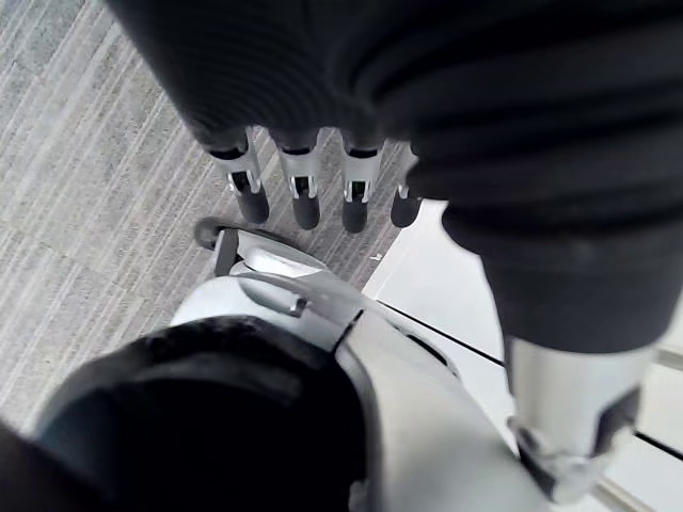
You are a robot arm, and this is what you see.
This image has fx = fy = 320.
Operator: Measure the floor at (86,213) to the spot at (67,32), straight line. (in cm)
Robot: 27.3 cm
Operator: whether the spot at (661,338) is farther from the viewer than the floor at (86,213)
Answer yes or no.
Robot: no
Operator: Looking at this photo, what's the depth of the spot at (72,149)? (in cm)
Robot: 50.6 cm
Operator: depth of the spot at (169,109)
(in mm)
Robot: 520 mm
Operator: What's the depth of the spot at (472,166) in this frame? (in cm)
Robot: 5.6 cm
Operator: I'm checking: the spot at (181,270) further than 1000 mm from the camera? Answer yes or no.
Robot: no
